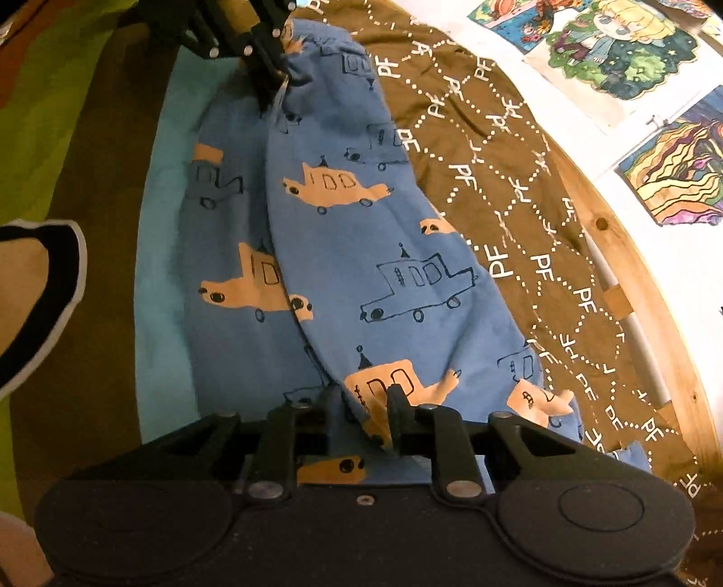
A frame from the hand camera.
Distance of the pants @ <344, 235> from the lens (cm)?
22.3 cm.

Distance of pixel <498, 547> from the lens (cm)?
3.9 cm.

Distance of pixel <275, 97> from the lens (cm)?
22.5 cm.

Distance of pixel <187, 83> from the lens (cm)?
20.3 cm.

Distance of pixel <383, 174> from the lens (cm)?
26.5 cm.

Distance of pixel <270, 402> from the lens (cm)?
14.9 cm.

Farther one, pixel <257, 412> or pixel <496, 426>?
Pixel <257, 412>.

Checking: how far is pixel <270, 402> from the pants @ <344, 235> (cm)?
12.3 cm.

